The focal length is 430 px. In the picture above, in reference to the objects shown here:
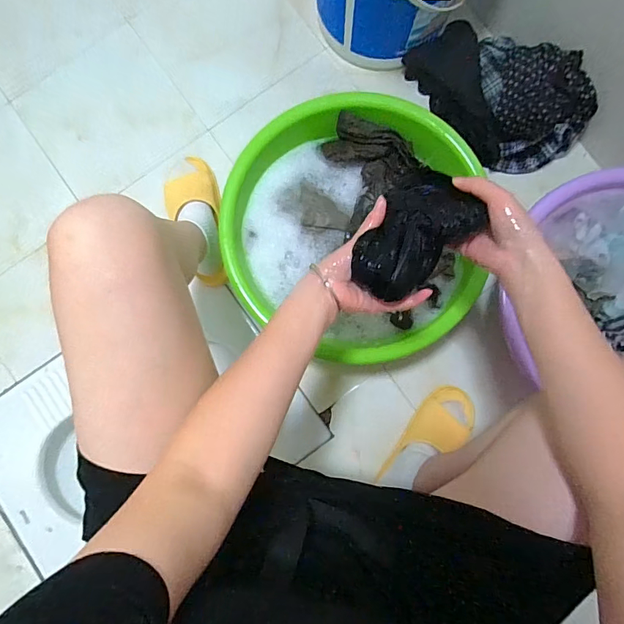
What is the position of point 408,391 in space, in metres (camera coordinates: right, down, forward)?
(0.184, 0.150, 0.812)

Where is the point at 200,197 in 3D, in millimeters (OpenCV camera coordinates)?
(-212, -217, 815)

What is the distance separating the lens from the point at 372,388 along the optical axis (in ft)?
2.683

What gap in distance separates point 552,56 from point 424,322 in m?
0.512

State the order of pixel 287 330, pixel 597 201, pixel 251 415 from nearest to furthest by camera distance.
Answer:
pixel 251 415 → pixel 287 330 → pixel 597 201

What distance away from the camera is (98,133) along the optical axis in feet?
2.873

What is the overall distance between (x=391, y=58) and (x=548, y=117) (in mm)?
308

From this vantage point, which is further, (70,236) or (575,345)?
(575,345)

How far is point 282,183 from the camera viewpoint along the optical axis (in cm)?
76.3

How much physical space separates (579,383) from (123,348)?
1.283 ft

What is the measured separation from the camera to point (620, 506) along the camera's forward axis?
0.326 meters

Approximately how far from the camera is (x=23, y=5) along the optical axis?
0.894 metres

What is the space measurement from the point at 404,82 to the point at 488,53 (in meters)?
0.160

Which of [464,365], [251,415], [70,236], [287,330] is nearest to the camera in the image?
[70,236]

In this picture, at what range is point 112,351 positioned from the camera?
1.165 feet

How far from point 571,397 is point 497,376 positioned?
0.454 m

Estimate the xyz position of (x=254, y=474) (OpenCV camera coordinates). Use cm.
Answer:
(-5.1, 14.4, 37.9)

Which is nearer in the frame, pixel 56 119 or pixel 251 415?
pixel 251 415

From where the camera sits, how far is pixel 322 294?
46.1cm

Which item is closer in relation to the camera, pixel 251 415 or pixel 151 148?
pixel 251 415

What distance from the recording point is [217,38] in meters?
0.887

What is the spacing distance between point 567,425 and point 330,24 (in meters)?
0.874

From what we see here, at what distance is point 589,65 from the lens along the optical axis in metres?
0.776
